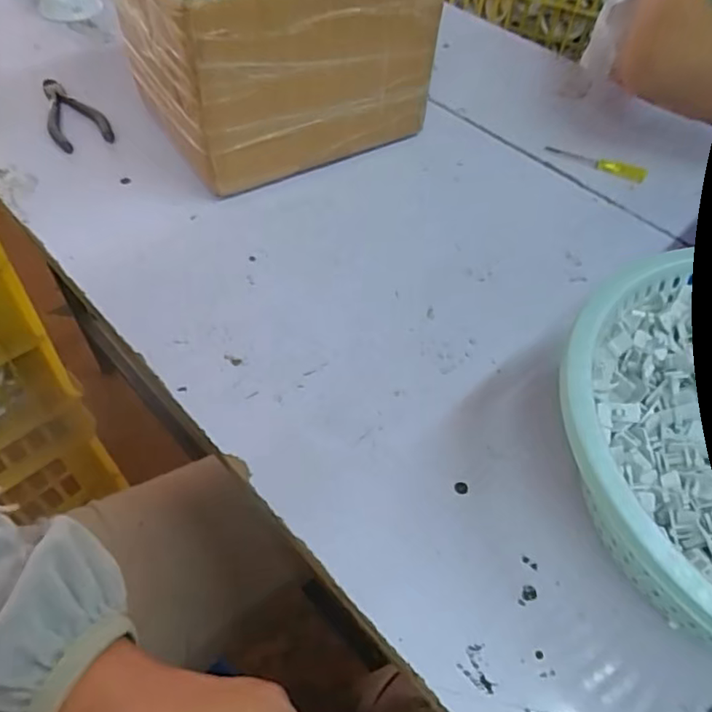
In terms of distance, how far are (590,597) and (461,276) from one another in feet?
0.80

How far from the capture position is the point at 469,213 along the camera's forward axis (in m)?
0.49

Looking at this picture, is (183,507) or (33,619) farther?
(183,507)

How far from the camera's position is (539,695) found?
0.28 meters

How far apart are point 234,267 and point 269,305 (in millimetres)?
50

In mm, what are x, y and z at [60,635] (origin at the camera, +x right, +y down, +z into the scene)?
(-120, 113, 232)

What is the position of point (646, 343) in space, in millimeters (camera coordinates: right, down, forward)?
(162, -7, 319)

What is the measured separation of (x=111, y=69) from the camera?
626mm

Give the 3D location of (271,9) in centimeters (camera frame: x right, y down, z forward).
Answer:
(-5.8, -23.9, 39.4)

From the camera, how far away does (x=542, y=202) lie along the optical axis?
1.678 ft

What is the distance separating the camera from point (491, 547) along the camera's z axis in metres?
0.32

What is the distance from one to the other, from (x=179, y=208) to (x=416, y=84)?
0.24 m

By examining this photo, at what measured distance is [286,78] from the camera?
439 millimetres

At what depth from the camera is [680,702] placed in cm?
27.9

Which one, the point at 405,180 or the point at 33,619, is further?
the point at 405,180

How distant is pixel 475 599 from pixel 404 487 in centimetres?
7.2

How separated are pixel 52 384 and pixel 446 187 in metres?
0.58

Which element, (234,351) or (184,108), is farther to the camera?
(184,108)

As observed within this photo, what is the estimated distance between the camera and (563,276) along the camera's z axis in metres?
0.46

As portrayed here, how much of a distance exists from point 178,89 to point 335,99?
126 millimetres

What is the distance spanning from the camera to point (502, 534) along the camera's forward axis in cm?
32.5

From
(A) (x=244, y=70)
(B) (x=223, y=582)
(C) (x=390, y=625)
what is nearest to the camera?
(C) (x=390, y=625)

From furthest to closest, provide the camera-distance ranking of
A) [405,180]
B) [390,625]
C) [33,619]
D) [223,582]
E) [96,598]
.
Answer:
[405,180], [223,582], [390,625], [96,598], [33,619]
